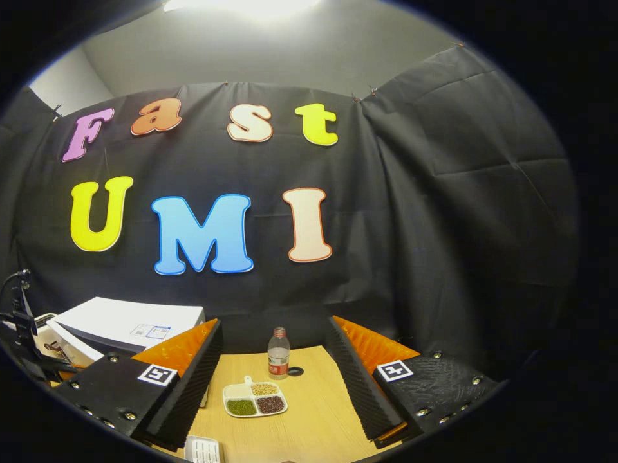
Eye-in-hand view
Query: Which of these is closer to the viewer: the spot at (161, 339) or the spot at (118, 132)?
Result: The spot at (161, 339) is closer.
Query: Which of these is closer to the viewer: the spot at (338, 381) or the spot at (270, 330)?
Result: The spot at (338, 381) is closer.
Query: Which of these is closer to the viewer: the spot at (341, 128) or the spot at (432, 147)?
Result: The spot at (432, 147) is closer.
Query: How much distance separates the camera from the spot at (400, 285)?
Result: Depth: 0.707 m.
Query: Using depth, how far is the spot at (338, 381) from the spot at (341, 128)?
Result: 1.099 m or so.
